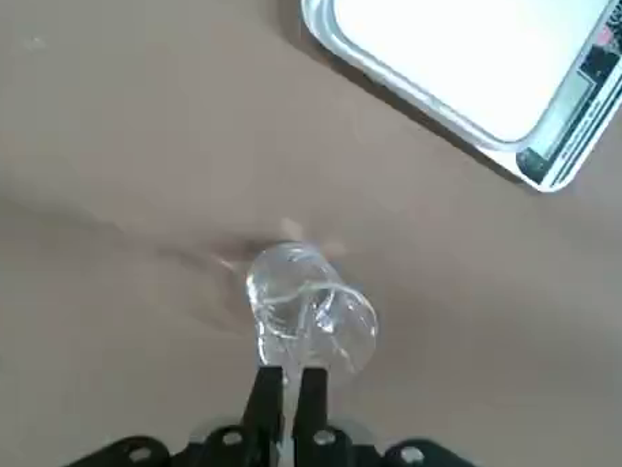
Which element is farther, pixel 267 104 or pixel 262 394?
pixel 267 104

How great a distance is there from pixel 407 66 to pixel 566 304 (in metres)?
0.233

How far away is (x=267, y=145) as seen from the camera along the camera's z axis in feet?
0.969

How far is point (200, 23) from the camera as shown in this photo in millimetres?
268

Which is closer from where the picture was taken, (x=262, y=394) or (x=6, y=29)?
(x=262, y=394)

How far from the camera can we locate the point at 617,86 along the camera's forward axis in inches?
12.52

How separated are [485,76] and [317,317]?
0.516 ft

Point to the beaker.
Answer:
(309, 311)

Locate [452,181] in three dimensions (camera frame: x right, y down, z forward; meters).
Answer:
(0.090, -0.033, 0.333)

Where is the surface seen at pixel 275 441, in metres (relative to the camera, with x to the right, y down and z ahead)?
(-0.009, 0.052, 0.133)

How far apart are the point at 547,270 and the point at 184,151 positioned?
0.264 meters

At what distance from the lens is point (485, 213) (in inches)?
13.63

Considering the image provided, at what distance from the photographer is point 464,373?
0.382 metres

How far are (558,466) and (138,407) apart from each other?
346 millimetres

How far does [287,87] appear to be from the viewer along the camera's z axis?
289mm

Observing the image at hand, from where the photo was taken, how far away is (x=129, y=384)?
31.7 centimetres

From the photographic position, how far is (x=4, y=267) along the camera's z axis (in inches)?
10.96
